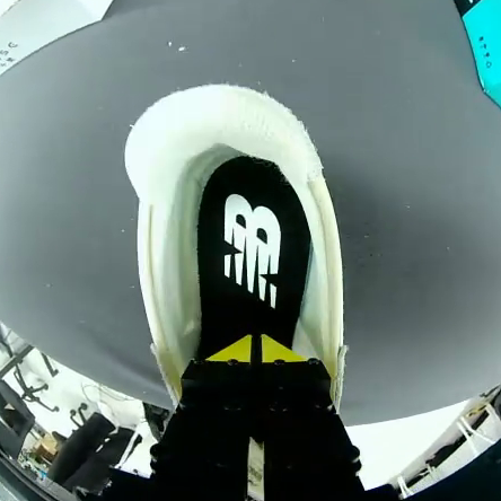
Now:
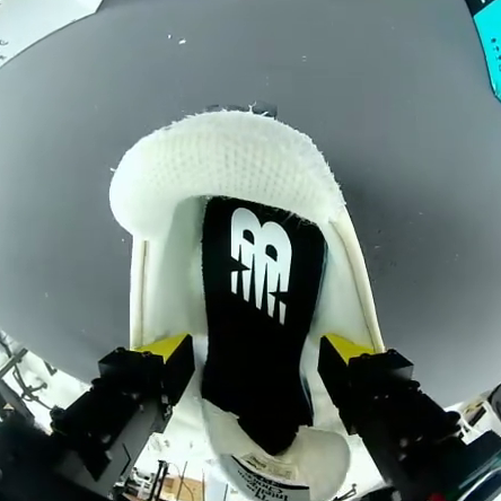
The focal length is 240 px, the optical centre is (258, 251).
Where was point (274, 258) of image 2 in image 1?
[265, 241]
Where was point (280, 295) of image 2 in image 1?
[271, 277]
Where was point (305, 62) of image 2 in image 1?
[296, 66]
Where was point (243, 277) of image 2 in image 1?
[235, 260]
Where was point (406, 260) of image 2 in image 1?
[398, 252]
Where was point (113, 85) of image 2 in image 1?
[119, 89]
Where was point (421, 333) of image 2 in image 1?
[416, 327]
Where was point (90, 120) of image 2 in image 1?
[98, 121]
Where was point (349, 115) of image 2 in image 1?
[337, 115]
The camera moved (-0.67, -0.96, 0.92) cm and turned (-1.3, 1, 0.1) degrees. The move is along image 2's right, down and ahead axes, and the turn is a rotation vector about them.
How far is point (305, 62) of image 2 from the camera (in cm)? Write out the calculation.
Same point in image 1: (296, 66)
Lens distortion: too large to triangulate
Estimated depth ≈ 12.1 cm
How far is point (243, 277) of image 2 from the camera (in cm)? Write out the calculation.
Same point in image 1: (235, 260)
Lens distortion: small
Without the rotation = (235, 260) rotated by (1.3, -1, -0.1) degrees = (231, 255)
Disparity in y = 255 - 277 = -22 px
Pixels from centre = 255 - 251 = 4 px
Depth = (focal length * move down - pixels from centre * move ahead) / disparity = (240 * (-0.96) - 4 * 0.92) / (-22) = (-230.4 - 3.68) / (-22) = -234.08 / (-22) = 10.6 cm
